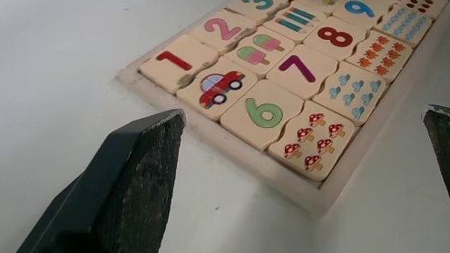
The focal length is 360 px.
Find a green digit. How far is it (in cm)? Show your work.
Location: (256, 111)
Endpoints: (246, 110), (281, 119)
Size in pixels = sqrt((281 - 246)^2 + (119 - 110)^2) = 36 px
Physical size: about 1.7 cm
Depth = focal length * physical size / size in pixels = 360 * 1.7 / 36 = 17.0 cm
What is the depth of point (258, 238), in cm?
13.4
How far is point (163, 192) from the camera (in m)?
0.084
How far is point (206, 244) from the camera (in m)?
0.131
